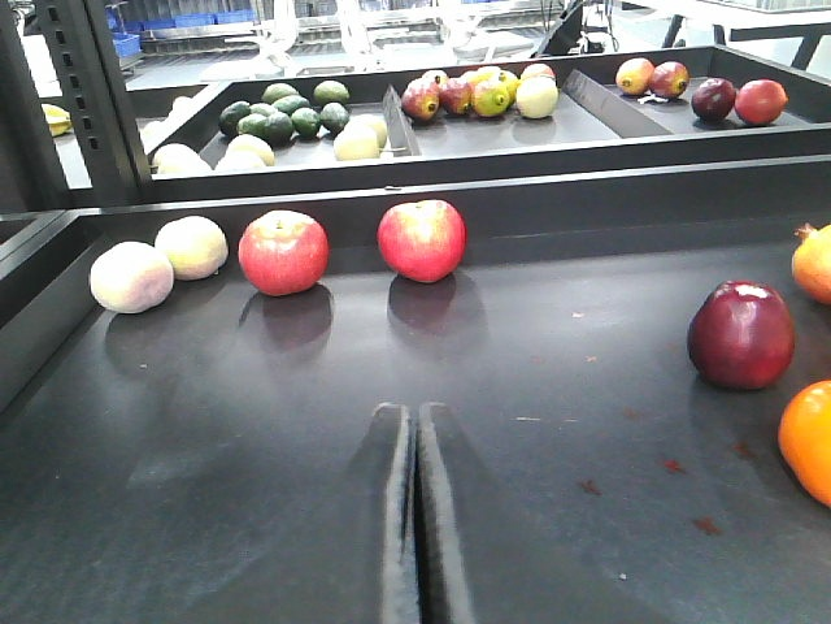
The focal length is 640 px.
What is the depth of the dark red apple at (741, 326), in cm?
50.4
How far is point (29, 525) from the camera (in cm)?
45.1
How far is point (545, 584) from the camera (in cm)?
6.5
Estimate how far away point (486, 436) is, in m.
0.505
